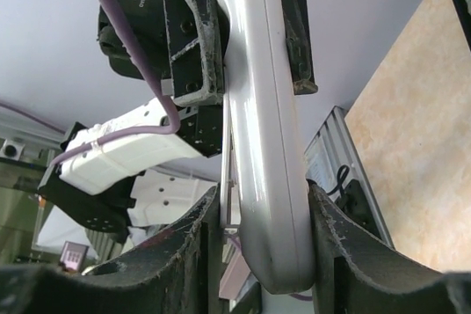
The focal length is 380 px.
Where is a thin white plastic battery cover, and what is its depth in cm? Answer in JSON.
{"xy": [270, 167], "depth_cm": 11.3}
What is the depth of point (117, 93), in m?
0.742
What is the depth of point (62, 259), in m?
3.315
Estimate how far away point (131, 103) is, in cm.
75.6
